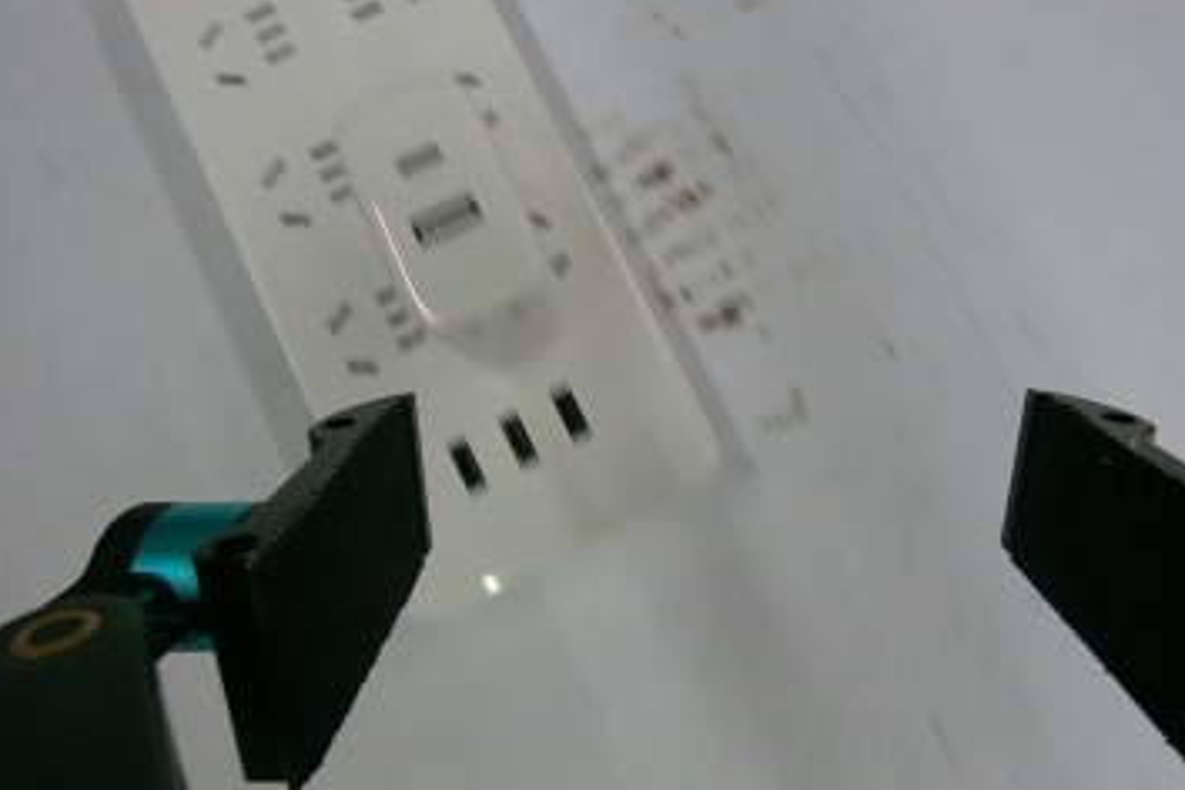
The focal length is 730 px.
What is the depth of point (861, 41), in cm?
21.4
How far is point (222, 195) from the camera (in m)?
0.184
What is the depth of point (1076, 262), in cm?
20.6
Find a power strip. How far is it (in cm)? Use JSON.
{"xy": [423, 239], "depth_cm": 18.1}
